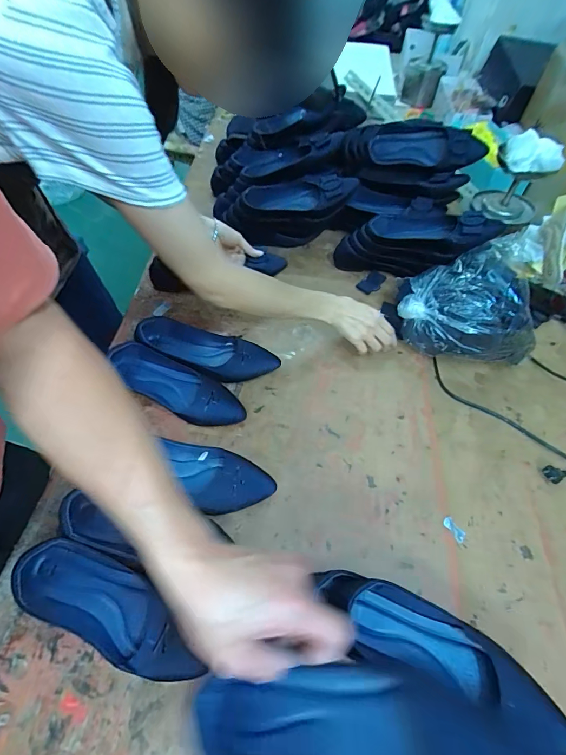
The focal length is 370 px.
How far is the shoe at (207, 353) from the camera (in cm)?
67.4
